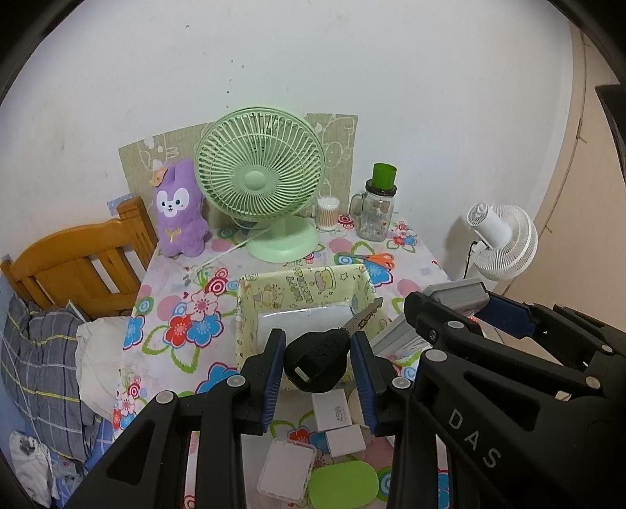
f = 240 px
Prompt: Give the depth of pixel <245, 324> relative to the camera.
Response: 31.1 cm

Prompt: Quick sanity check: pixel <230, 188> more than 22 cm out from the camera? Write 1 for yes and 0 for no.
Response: 1

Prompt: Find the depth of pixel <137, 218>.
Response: 48.3 cm

